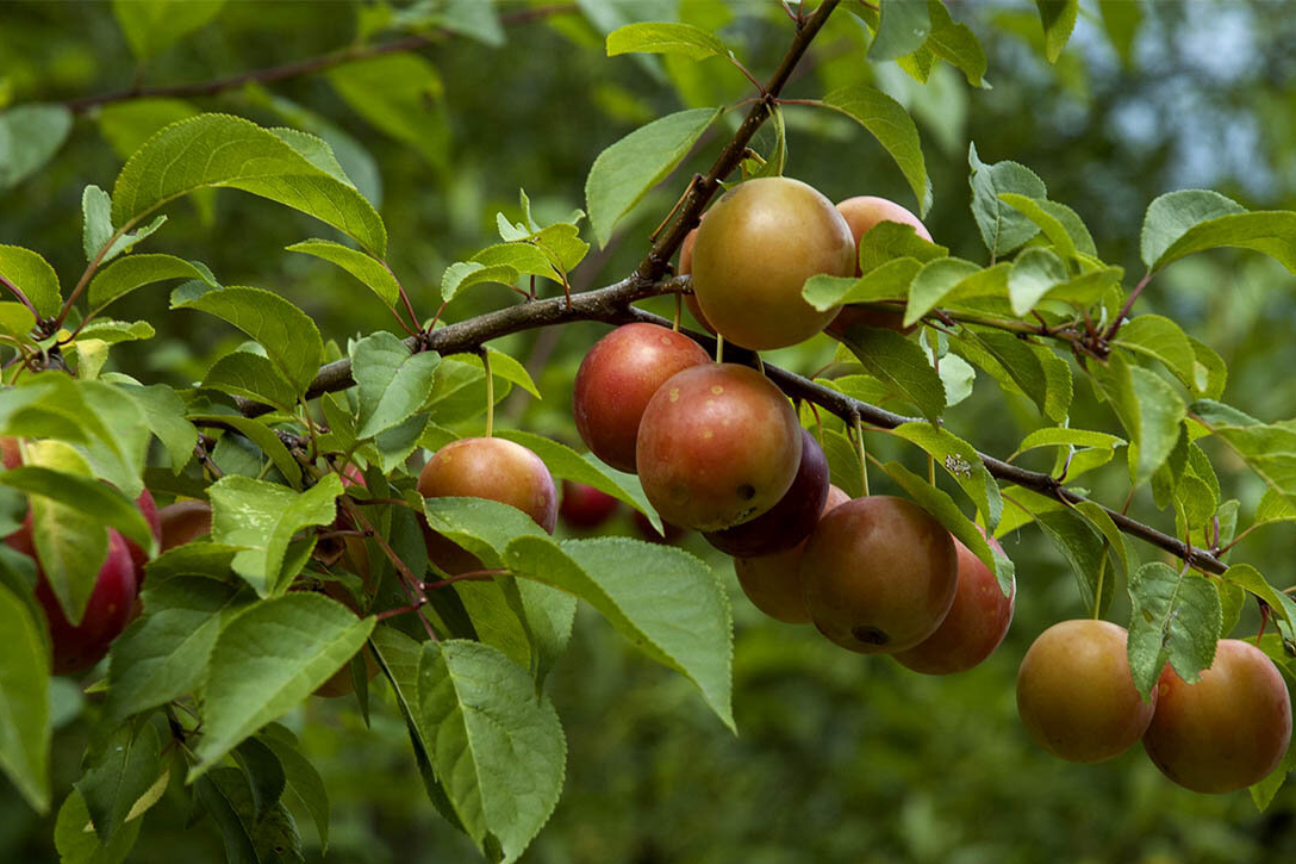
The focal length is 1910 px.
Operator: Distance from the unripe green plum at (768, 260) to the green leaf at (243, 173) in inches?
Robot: I get 4.0 inches.
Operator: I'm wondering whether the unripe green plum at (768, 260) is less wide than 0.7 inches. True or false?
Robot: false
